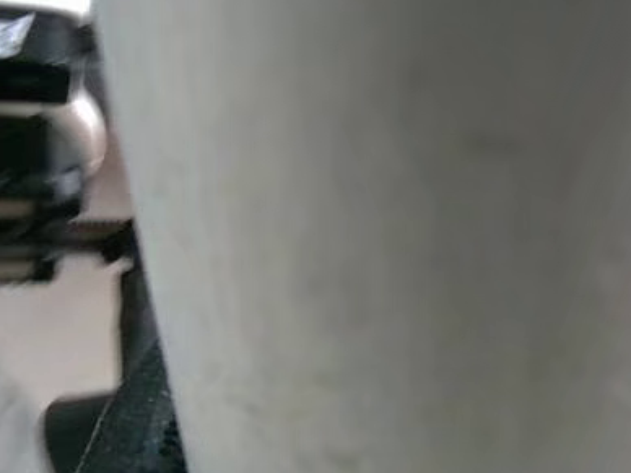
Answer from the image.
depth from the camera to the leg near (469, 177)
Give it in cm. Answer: 4.6
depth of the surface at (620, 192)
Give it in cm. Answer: 4.6
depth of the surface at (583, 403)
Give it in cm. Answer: 5.5
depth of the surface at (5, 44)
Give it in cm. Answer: 14.8
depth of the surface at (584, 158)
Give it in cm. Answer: 4.5
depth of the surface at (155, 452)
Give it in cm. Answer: 6.7
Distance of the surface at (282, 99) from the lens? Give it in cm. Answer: 4.6
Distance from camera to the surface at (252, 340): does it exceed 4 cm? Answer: Yes.
